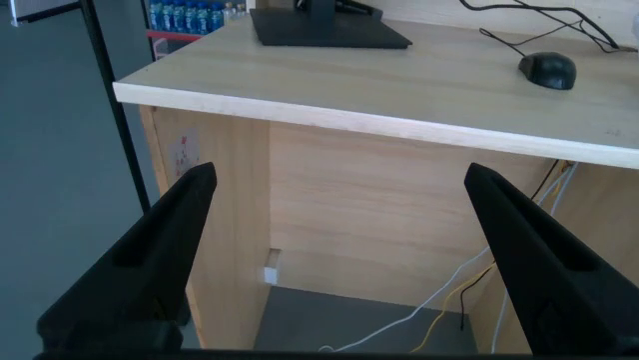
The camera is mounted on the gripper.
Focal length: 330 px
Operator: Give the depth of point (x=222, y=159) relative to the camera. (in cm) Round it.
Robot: 49 centimetres
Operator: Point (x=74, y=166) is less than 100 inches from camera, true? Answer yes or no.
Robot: yes
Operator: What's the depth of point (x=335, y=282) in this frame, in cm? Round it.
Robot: 108 centimetres
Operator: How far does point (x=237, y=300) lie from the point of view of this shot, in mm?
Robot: 688 millimetres
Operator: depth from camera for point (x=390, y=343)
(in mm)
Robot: 1006 millimetres
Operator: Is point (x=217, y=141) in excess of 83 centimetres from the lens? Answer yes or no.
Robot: no
